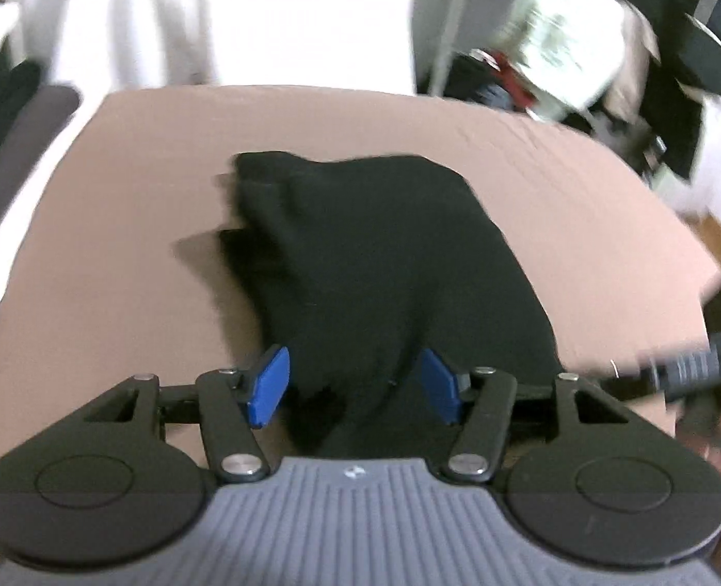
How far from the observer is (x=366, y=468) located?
0.06m

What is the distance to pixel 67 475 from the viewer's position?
0.161 feet

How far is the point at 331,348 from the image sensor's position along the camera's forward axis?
0.24m

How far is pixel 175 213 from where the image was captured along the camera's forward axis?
1.089 feet

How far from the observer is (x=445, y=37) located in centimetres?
90.5

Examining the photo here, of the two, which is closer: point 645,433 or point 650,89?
point 645,433

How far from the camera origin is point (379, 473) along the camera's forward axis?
6.2 cm

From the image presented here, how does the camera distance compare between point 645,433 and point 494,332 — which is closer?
point 645,433

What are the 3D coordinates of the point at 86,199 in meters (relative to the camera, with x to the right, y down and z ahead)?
(-0.288, -0.096, 0.322)

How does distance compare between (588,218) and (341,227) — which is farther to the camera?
(588,218)

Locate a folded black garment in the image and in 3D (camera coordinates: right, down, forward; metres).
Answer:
[378,264], at (0.013, -0.021, 0.282)

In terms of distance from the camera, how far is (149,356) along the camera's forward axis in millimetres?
236

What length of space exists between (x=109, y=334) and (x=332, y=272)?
0.566 feet

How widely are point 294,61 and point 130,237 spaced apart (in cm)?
60.0

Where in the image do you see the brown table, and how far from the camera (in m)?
[130, 253], 0.290 m

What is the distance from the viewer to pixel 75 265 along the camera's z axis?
0.878 ft

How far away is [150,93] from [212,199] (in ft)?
1.17

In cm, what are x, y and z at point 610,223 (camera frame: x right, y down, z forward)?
(37.3, -9.9, 48.0)

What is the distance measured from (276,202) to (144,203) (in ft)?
0.49
